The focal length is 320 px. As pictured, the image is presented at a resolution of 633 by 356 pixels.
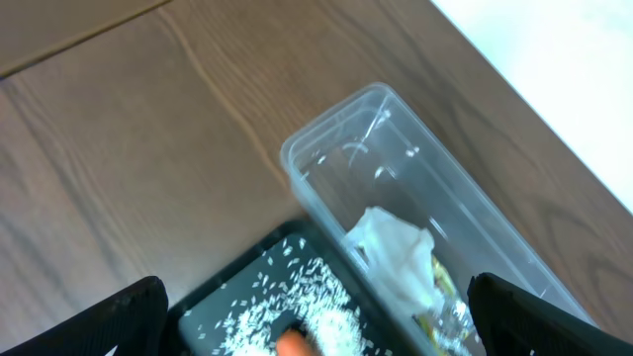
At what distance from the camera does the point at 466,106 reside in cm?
45.0

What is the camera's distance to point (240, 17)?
0.442m

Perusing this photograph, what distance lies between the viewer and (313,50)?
44.3 cm

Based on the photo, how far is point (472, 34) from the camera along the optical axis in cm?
46.7

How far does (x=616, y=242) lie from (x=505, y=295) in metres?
0.489

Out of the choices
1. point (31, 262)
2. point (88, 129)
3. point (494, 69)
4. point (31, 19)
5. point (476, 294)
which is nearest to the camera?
point (476, 294)

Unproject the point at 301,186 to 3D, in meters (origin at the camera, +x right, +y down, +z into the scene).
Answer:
(-0.015, 0.007, 0.286)

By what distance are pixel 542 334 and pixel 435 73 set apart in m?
0.451

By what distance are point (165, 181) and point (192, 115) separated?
8.7 centimetres

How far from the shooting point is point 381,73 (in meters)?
0.448

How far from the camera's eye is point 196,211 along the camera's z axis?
359mm

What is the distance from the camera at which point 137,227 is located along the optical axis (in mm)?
345

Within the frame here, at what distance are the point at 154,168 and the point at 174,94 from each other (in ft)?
0.320

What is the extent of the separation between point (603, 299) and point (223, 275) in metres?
0.461

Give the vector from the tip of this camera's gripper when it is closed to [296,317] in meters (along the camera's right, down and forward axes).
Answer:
(-0.022, 0.115, 0.245)

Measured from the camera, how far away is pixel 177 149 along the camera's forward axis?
0.376 metres

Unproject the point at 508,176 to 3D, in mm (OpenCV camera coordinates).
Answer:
(254, -2, 426)

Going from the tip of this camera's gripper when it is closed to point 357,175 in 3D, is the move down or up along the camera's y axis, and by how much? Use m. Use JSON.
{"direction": "up", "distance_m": 0.037}

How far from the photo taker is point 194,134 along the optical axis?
1.259 ft

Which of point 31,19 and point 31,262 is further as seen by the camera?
point 31,19

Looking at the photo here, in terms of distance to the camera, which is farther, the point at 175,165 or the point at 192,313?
the point at 175,165

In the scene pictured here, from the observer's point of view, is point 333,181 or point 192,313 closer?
point 192,313

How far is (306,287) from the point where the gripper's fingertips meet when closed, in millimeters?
269

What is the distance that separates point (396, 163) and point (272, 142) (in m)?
0.156

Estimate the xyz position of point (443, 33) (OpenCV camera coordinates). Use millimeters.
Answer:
(190, -220, 484)

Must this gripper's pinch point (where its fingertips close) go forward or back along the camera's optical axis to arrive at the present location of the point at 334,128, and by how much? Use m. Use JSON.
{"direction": "forward", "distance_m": 0.245}

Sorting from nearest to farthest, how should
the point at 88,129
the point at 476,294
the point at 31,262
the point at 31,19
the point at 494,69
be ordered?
the point at 476,294 < the point at 31,262 < the point at 88,129 < the point at 31,19 < the point at 494,69
